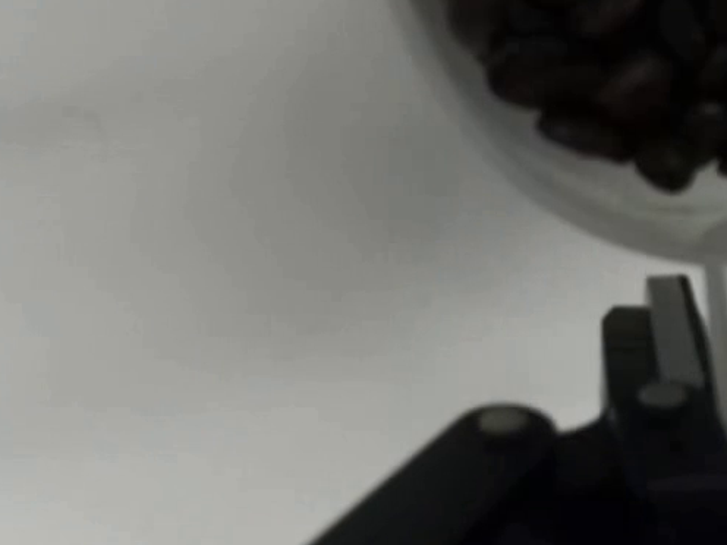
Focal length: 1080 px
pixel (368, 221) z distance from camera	27.1 centimetres
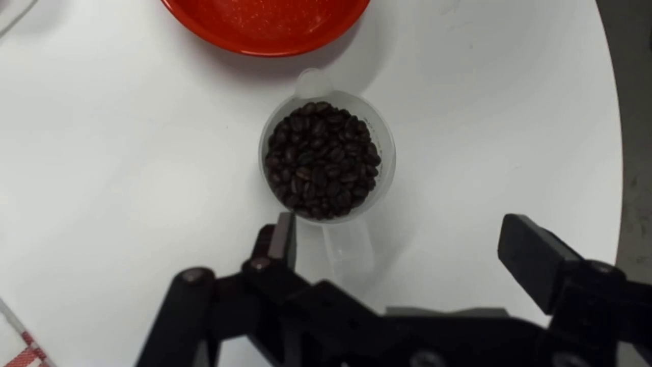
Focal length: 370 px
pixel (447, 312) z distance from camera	31.8 centimetres
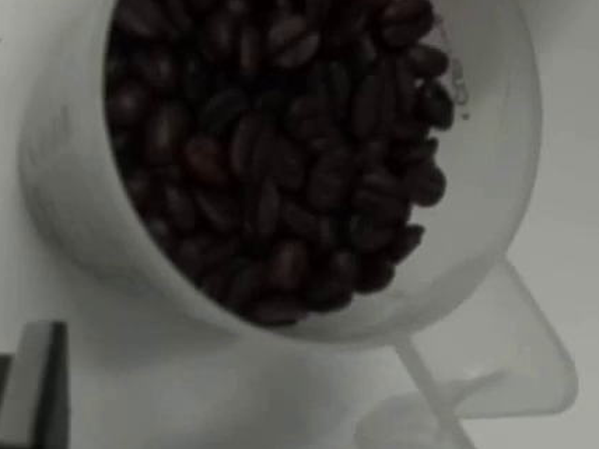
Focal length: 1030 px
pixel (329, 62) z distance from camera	18.9 centimetres
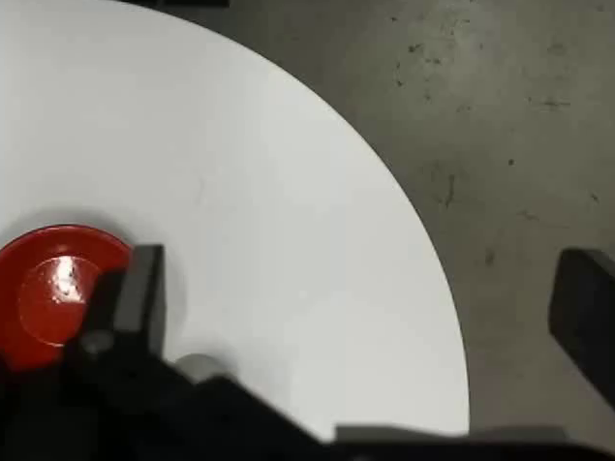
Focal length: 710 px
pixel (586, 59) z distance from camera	170.9 centimetres
